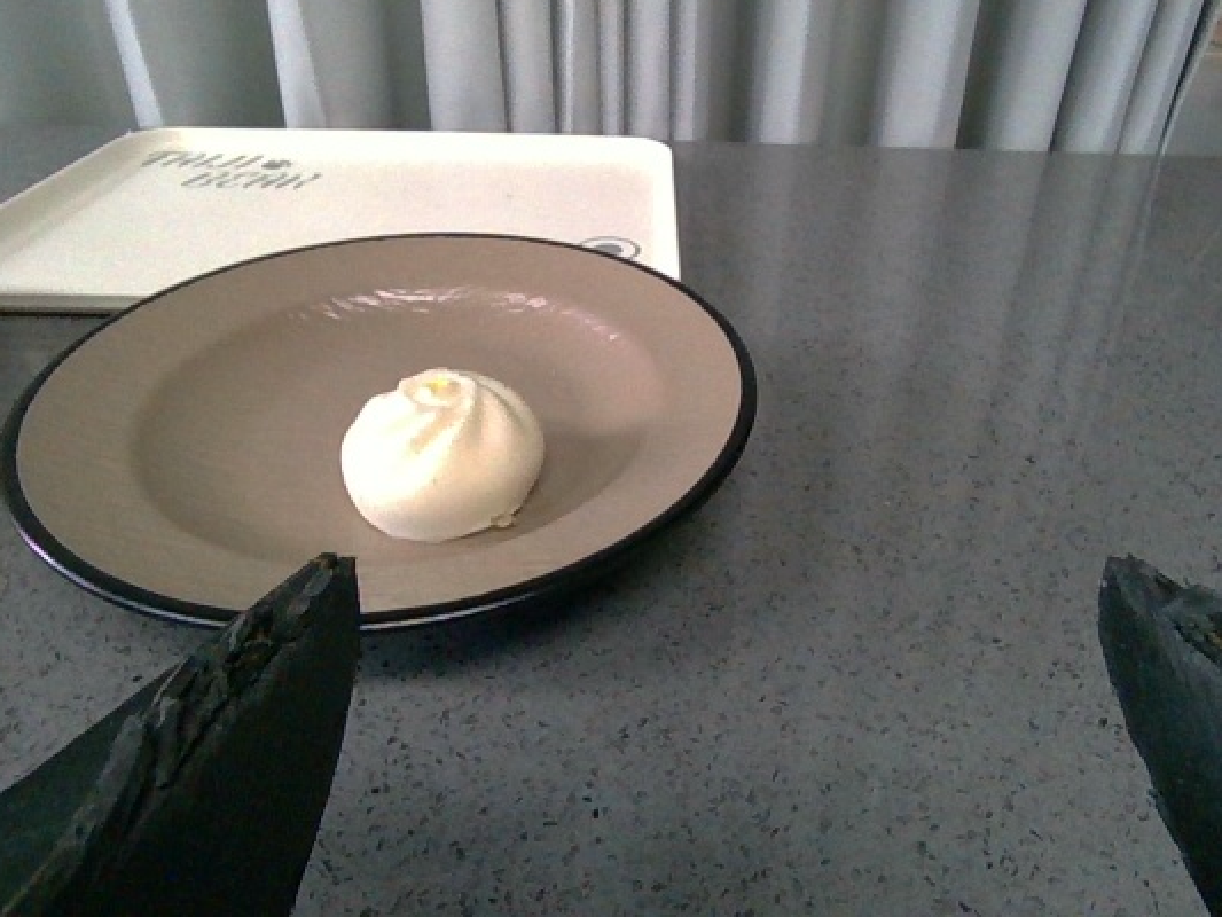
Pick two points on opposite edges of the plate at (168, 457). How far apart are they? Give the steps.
True size ≈ 21.0 cm
Edge pixels: (0, 480), (753, 386)
Size in the image = sqrt((753 - 0)^2 + (480 - 386)^2) = 759 px
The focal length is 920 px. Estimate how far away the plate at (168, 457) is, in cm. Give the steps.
Depth = focal length * true size / size in the image = 920 * 21.0 / 759 = 25.5 cm
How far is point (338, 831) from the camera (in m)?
0.209
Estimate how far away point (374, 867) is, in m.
0.201
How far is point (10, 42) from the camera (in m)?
0.695
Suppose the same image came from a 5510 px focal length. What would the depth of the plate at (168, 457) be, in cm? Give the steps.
Depth = focal length * true size / size in the image = 5510 * 21.0 / 759 = 152.5 cm
